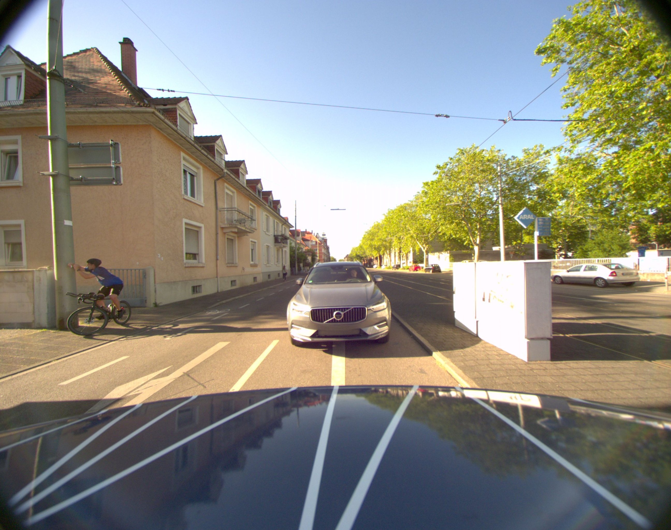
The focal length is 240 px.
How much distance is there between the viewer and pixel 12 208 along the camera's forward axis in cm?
922

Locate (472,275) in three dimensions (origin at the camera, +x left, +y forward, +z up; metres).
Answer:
(-2.57, 4.48, -0.16)

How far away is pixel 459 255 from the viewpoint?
4359 centimetres

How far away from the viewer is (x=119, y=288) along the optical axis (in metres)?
6.43

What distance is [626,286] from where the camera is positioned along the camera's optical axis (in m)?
13.7

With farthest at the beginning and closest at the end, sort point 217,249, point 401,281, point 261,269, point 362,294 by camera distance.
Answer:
point 261,269, point 401,281, point 217,249, point 362,294

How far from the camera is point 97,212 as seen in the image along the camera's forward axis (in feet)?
30.2

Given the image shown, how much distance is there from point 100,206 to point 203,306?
5.43m

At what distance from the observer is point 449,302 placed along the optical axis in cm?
913

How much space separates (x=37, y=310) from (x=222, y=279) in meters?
8.80

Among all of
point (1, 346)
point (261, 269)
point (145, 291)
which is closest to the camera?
point (1, 346)

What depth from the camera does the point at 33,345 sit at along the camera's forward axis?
522 centimetres

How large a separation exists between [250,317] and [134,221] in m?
6.19

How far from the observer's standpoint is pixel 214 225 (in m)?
13.9

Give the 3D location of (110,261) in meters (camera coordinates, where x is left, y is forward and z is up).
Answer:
(8.87, 9.22, 0.24)

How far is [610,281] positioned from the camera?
1324 centimetres

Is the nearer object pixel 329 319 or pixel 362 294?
pixel 329 319

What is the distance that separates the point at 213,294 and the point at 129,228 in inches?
212

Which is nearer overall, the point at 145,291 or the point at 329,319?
the point at 329,319

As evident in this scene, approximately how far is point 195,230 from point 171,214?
2.04 meters

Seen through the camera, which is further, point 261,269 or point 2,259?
point 261,269

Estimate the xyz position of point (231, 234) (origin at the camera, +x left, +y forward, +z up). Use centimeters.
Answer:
(714, 1599, 225)

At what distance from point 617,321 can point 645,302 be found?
16.6 feet
